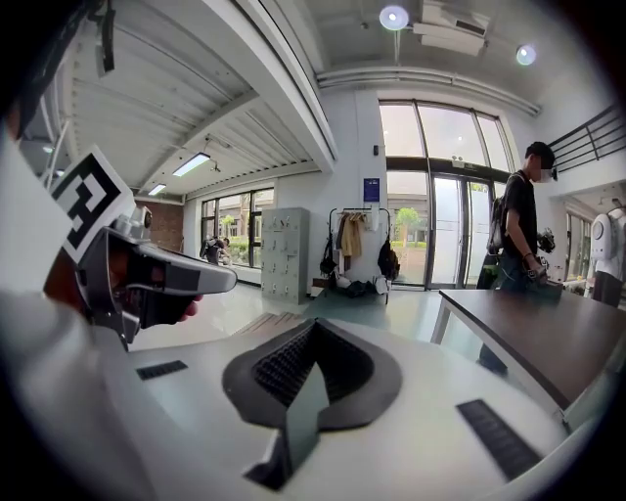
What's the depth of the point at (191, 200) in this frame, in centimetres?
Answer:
477.8
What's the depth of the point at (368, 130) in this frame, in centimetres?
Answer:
253.4
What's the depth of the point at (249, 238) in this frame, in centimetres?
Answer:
396.6
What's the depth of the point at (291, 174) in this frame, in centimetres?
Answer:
314.8
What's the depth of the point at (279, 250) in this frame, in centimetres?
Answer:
281.7
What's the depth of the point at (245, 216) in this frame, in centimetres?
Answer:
404.2
